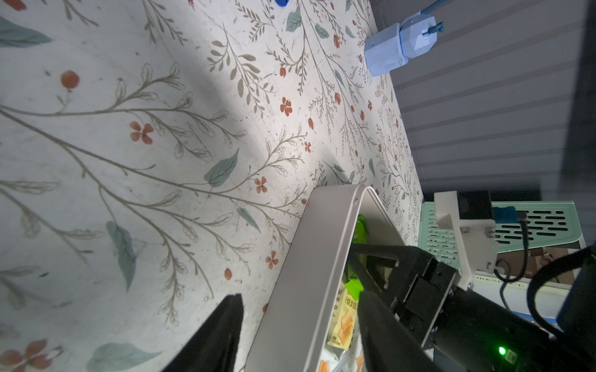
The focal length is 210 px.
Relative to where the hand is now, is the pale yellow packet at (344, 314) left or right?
Right
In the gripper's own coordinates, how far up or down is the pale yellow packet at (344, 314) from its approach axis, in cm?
Down 13.5 cm
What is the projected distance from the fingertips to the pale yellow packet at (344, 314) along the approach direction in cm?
8.4 cm
